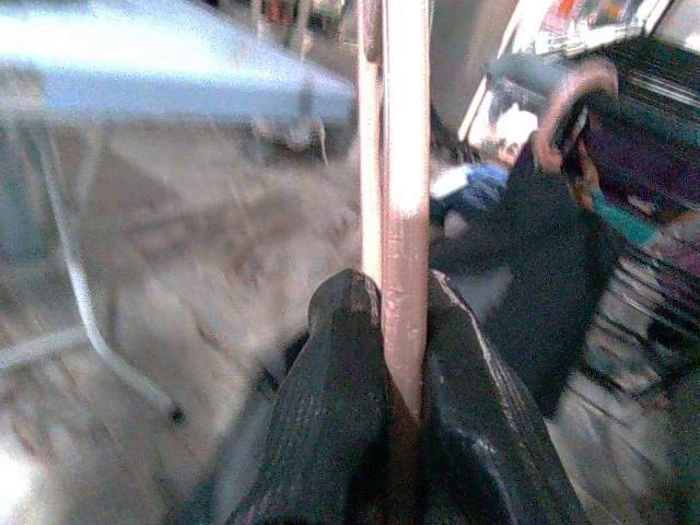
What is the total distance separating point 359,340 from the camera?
68mm

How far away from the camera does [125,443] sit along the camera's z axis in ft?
2.696

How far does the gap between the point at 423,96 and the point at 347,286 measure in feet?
0.112

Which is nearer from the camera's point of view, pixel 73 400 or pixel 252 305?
pixel 73 400

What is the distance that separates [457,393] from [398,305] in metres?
0.015

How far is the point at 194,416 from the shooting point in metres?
0.898

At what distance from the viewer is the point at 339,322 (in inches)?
2.77

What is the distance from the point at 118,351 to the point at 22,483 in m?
0.279

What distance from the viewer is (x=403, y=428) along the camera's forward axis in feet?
0.221

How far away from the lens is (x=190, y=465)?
2.737ft

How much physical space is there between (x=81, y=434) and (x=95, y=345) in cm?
16.2

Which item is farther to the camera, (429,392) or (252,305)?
(252,305)

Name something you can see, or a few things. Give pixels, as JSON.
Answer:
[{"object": "pink hanger", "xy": [394, 208]}]

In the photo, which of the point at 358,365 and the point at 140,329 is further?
the point at 140,329

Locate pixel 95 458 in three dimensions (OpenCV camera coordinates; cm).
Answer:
(-45.3, 35.9, 79.1)

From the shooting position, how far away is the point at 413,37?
2.68 inches

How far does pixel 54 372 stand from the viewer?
866 mm

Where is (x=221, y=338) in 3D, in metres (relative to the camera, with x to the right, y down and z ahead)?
(-0.309, 0.194, 1.070)
